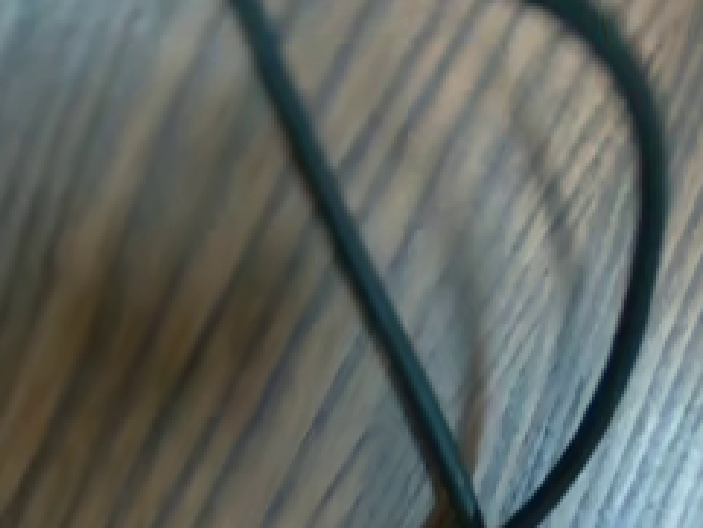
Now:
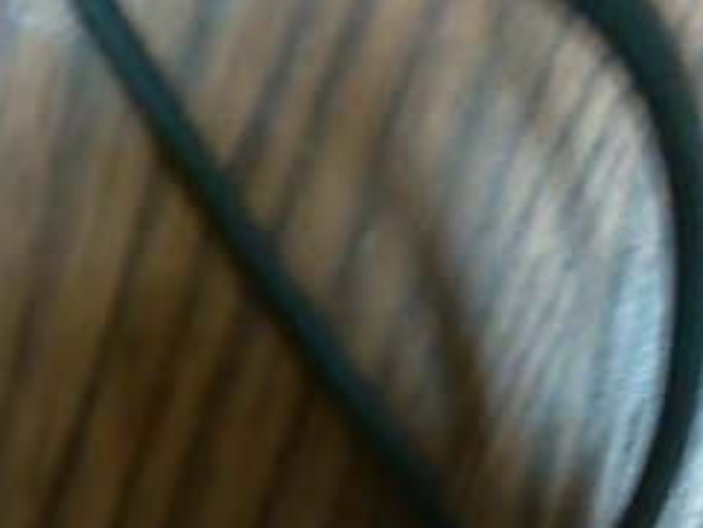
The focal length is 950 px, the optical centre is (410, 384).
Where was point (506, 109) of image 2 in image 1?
[517, 162]
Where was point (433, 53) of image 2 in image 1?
[476, 120]
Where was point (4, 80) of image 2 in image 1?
[198, 96]
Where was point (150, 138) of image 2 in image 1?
[286, 148]
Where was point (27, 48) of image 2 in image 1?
[217, 77]
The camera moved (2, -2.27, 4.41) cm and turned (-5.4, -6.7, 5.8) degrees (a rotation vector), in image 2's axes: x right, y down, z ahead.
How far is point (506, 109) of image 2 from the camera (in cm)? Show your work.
Same point in image 1: (517, 162)
Lens distortion: small
Without the rotation = (517, 162) rotated by (5.4, 6.7, -5.8) degrees = (607, 44)
Parallax in x = 607 − 506 = 101 px
Pixels from centre = 607 − 410 = 197 px
Depth = (focal length × move right − pixels from centre × move ahead) ÷ parallax = (950 × 2 − 197 × 4.41) ÷ 101 = (1900 − 868.77) ÷ 101 = 1031.23 ÷ 101 = 10.2 cm
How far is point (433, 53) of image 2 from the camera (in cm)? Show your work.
Same point in image 1: (476, 120)
Lens distortion: small
Without the rotation = (476, 120) rotated by (5.4, 6.7, -5.8) degrees = (560, 5)
Parallax in x = 560 − 433 = 127 px
Pixels from centre = 560 − 410 = 150 px
Depth = (focal length × move right − pixels from centre × move ahead) ÷ parallax = (950 × 2 − 150 × 4.41) ÷ 127 = (1900 − 661.5) ÷ 127 = 1238.5 ÷ 127 = 9.8 cm
